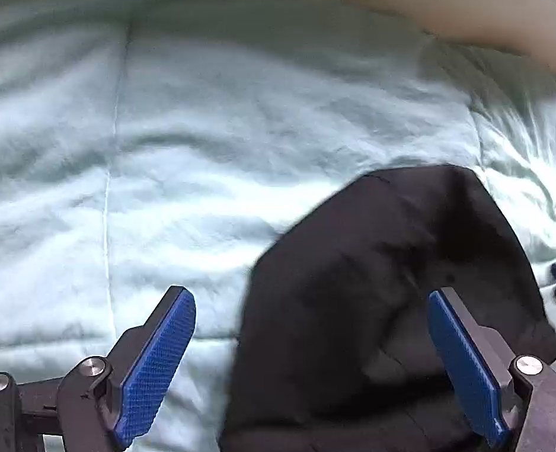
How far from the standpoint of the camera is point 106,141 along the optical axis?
0.644 feet

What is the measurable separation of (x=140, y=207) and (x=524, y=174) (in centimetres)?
42.0

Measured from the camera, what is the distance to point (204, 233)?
0.21 metres

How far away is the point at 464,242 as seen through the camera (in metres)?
0.24

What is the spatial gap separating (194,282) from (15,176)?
4.60 inches

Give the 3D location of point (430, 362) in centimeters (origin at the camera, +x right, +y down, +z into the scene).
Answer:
(9.0, 8.6, 19.9)

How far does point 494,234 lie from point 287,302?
0.529ft

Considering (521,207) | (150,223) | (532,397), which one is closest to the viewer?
(532,397)

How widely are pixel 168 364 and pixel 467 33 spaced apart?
0.51 metres

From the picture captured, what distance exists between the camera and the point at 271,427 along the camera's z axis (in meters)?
0.17

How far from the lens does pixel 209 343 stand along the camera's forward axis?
18.1 centimetres

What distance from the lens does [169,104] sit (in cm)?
22.0

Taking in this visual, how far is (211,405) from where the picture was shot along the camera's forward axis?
0.543 feet

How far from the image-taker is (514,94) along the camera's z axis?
15.63 inches

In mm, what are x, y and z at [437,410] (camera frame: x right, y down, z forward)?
(97, 121, 197)

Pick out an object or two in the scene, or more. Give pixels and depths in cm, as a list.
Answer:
- pale green quilt [25,144]: 16.8 cm

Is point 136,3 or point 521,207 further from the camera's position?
point 521,207

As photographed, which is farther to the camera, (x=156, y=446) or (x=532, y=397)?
(x=156, y=446)
